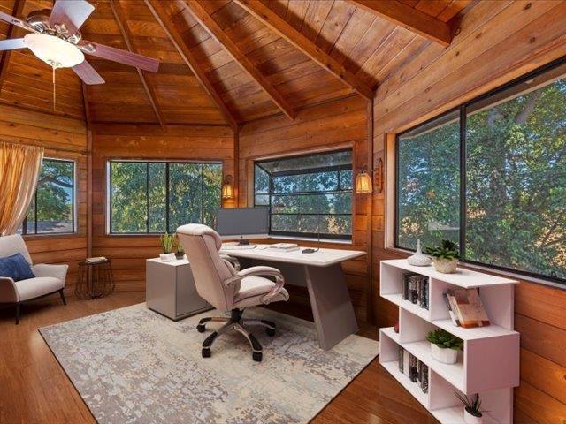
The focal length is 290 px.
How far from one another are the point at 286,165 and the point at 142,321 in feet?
8.53

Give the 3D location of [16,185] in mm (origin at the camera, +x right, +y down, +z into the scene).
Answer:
(-3378, -330, 3736)

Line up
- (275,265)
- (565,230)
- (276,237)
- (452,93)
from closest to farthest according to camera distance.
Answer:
1. (565,230)
2. (452,93)
3. (275,265)
4. (276,237)

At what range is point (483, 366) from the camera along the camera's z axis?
153 centimetres

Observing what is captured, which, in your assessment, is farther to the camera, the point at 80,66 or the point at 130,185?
the point at 130,185

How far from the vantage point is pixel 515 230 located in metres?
1.78

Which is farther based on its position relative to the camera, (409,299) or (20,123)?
(20,123)

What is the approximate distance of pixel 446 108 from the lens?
2.26 meters

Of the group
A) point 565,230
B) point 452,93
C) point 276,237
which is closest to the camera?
point 565,230

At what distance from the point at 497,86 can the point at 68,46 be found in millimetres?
2751

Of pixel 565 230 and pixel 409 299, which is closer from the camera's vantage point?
pixel 565 230

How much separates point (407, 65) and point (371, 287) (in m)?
2.19

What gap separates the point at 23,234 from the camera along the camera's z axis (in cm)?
396

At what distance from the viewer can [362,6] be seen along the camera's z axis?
1.98m

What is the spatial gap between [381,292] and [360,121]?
195 cm

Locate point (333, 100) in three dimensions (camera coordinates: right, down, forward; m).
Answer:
(0.61, -1.35, 3.55)

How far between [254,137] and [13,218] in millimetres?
3259

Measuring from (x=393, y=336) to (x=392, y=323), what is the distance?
0.81m

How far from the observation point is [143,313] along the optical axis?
3414 mm

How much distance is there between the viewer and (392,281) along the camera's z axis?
233 cm

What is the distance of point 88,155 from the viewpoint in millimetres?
4375

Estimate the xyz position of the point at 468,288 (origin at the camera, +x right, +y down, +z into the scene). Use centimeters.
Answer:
(101, 42, 161)

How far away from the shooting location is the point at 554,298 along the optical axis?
1452 millimetres
